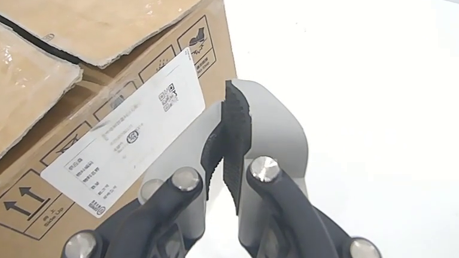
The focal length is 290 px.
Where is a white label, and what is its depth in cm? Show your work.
Location: (125, 141)
Opposite edges: (68, 196), (199, 82)
Apparent size = sqrt((199 - 68)**2 + (196 - 82)**2) = 174 px
Physical size ~ 12.8 cm
Distance = focal length * physical size / apparent size = 290 * 12.8 / 174 = 21.3 cm
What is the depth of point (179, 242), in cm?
8.2
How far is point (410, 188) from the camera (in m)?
0.264
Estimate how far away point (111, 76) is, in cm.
18.2
